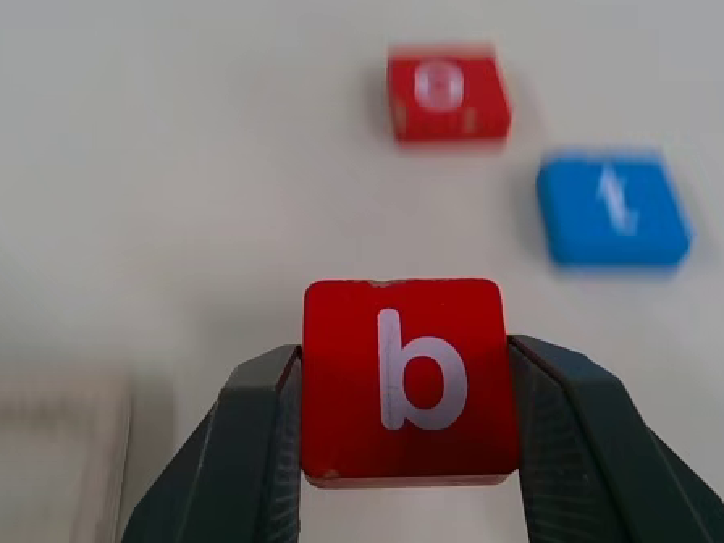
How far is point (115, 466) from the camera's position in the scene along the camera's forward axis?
0.125 meters

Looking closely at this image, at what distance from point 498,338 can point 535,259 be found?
0.222 feet

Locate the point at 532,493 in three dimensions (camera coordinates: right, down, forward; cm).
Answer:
(2.4, 3.1, 8.7)

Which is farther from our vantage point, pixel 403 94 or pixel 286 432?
pixel 403 94

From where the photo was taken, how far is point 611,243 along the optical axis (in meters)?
0.155

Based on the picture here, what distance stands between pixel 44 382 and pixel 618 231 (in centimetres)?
13.6

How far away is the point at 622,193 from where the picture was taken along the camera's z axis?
0.537ft

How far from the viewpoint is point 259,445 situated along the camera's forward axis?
0.220 ft

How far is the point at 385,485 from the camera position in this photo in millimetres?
101

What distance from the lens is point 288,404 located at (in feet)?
0.268

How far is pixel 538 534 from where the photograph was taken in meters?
0.084

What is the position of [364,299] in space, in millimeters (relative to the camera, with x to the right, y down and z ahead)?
(0, 5, 105)

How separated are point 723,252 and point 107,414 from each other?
153mm

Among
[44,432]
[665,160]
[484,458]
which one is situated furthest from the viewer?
[665,160]

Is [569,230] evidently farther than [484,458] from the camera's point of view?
Yes

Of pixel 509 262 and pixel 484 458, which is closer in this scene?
pixel 484 458

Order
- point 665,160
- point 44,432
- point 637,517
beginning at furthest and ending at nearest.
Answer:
1. point 665,160
2. point 44,432
3. point 637,517

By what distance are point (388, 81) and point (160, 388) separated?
0.107 meters

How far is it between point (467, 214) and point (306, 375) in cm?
8.8

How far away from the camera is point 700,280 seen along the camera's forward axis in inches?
6.23

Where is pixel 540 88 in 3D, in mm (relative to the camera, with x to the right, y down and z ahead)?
(55, -56, 198)

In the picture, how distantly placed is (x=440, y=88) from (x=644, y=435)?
13.5 centimetres

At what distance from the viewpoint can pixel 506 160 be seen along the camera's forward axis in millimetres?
182
